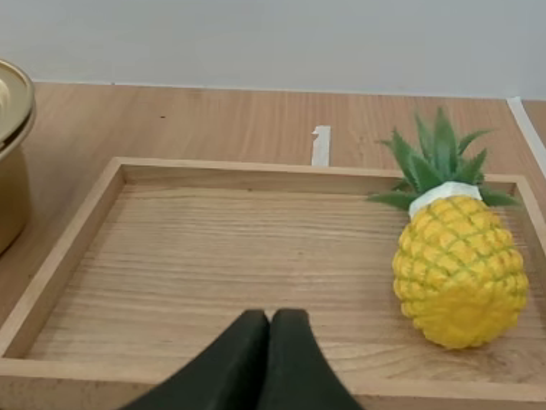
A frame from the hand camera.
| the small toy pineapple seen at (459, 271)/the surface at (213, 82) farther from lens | the surface at (213, 82) |
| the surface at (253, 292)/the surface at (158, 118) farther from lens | the surface at (158, 118) |
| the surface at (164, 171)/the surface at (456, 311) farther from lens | the surface at (164, 171) |
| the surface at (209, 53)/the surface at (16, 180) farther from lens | the surface at (209, 53) |
